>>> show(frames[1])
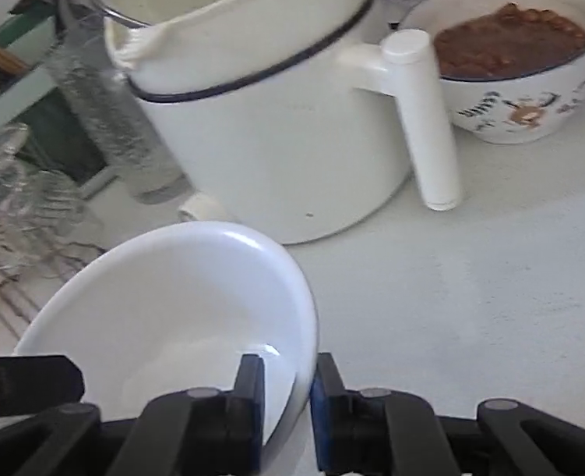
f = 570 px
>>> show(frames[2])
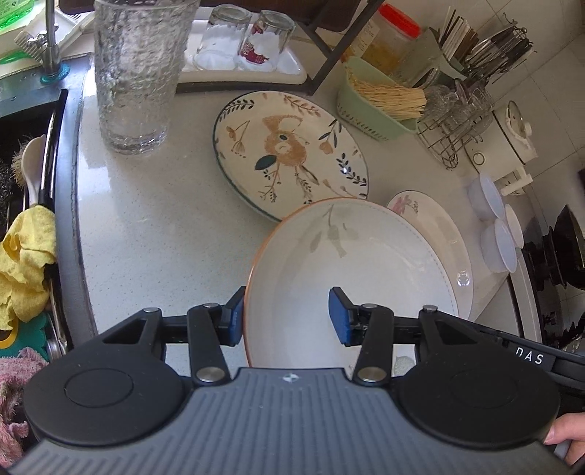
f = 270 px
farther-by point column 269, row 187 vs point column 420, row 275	0.071 m
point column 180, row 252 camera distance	0.218 m
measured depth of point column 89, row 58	0.236 m
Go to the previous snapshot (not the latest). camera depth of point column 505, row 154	0.376 m
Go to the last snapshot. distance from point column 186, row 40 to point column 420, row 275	0.264 m
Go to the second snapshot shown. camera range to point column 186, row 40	0.162 m
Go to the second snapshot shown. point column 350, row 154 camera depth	0.329 m
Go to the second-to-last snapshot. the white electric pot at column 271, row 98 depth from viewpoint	0.300 m
